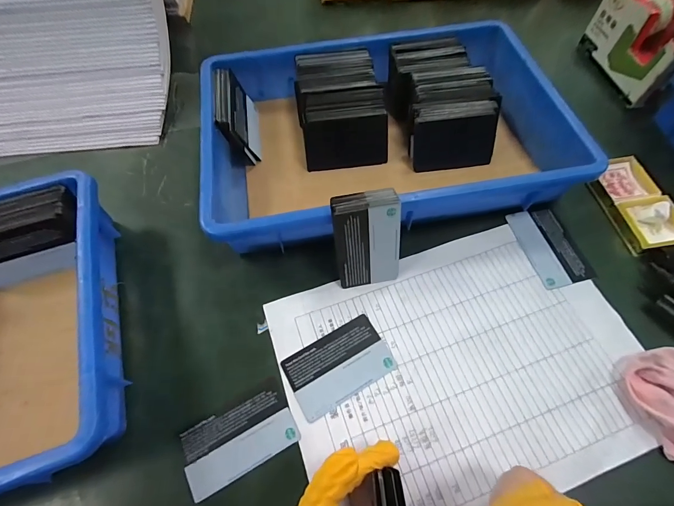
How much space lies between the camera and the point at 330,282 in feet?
1.07

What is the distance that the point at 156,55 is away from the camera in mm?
428

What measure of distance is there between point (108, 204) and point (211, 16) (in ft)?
1.20

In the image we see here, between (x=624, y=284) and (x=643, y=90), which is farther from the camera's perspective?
(x=643, y=90)

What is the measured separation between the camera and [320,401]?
0.908 ft

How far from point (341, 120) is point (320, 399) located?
270 millimetres

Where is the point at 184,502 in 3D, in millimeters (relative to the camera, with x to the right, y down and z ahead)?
(-111, 182, 252)

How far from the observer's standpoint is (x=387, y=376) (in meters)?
0.29

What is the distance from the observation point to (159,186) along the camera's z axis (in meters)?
0.38

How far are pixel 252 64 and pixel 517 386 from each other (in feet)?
1.38

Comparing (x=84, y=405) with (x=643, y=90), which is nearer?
(x=84, y=405)

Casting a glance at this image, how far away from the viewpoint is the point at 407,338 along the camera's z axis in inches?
11.83

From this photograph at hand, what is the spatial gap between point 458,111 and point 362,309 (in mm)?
230

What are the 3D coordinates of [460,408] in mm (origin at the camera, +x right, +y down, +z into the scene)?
(98, 123, 274)

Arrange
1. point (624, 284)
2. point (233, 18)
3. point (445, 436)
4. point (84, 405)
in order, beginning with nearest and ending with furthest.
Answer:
point (84, 405) → point (445, 436) → point (624, 284) → point (233, 18)

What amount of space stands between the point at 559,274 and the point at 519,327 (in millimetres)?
71

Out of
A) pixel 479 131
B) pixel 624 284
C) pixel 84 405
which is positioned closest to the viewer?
pixel 84 405

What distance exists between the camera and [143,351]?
0.981ft

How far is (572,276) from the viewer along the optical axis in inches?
12.72

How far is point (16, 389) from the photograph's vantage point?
0.29 metres

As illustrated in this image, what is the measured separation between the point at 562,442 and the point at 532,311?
103mm

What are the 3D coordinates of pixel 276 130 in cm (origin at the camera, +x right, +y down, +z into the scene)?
(-7.2, -14.6, 41.3)

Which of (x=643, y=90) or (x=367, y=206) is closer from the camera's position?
(x=367, y=206)
